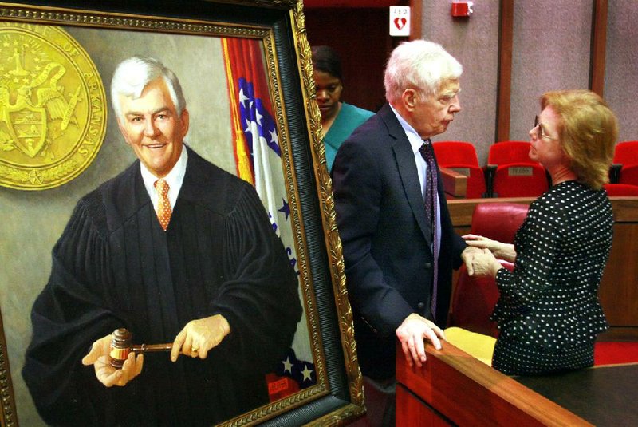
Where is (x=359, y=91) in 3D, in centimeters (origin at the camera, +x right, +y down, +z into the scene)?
(47, -143, 696)

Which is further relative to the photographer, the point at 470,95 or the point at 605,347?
the point at 470,95

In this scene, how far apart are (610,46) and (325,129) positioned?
17.3 ft

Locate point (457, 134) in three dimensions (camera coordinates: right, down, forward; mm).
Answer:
(1466, -837, 6312)

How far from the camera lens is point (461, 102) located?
6.14 metres

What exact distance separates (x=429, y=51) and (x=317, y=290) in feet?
2.86

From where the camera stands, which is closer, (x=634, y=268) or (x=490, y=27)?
(x=634, y=268)

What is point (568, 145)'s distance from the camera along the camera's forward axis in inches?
59.6

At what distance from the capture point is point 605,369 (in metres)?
1.51

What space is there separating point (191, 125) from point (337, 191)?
0.66 m

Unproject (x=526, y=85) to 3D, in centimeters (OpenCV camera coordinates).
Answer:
(220, -136, 632)

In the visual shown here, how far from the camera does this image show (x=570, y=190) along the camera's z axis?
151 cm

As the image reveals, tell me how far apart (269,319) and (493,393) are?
0.41 m

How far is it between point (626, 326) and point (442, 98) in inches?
87.7

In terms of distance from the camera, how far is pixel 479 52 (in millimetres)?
6152

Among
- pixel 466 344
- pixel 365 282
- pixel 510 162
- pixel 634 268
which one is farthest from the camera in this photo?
pixel 510 162

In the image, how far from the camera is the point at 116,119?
2.80ft

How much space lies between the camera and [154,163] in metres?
0.90

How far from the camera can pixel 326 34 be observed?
6.79m

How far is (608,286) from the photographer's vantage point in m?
3.13

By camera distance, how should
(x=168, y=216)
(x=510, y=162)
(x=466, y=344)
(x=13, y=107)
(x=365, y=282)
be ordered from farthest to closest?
1. (x=510, y=162)
2. (x=466, y=344)
3. (x=365, y=282)
4. (x=168, y=216)
5. (x=13, y=107)

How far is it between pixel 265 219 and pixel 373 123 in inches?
29.0

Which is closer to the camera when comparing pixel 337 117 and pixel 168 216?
pixel 168 216
